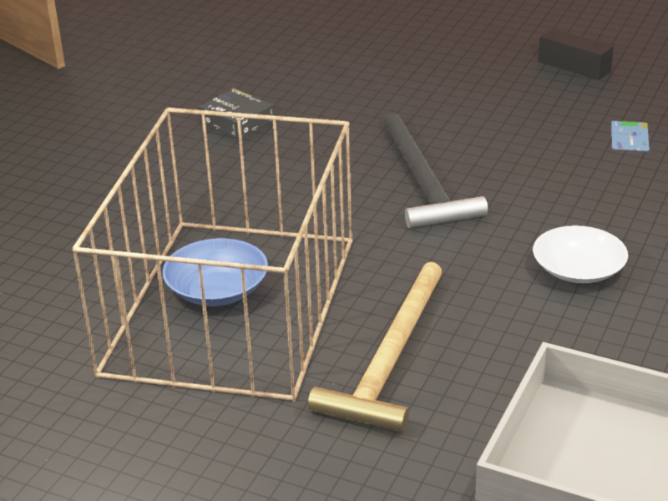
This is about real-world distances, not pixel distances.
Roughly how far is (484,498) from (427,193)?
0.58 metres

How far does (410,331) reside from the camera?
5.053 feet

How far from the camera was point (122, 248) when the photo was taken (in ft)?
5.68

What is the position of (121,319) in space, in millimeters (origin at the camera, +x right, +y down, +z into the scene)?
(-261, 85, 1575)

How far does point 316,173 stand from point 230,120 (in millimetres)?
181

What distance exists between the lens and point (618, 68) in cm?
212.4

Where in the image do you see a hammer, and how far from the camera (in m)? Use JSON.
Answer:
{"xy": [430, 184], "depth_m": 1.795}

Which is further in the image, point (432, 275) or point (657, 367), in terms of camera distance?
point (432, 275)

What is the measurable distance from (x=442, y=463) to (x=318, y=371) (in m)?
0.21

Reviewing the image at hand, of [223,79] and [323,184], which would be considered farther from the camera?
[223,79]

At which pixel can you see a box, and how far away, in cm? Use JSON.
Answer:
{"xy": [239, 105], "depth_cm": 200.0}

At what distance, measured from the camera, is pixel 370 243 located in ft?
5.65

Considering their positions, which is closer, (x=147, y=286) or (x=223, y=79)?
(x=147, y=286)

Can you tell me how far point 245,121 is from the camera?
196.3 centimetres

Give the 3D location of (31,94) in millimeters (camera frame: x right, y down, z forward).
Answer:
(-498, -256, 2113)

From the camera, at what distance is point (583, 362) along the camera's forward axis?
4.729 ft

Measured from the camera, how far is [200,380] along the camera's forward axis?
149.9 centimetres

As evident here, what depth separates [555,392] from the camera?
1457 mm

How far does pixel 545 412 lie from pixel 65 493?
530 millimetres
